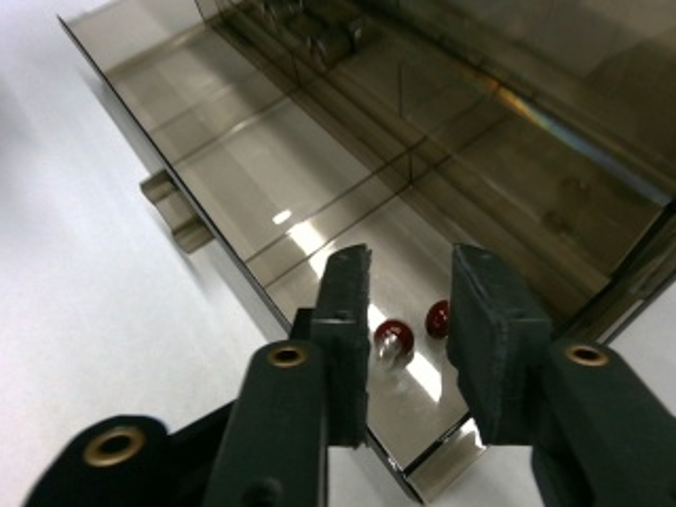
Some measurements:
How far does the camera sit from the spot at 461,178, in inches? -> 5.1
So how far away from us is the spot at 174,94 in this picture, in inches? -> 8.4
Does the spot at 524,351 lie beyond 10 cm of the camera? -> no
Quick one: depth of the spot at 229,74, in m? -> 0.215
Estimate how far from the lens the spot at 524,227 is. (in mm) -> 117
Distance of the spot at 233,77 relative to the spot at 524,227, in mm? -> 155
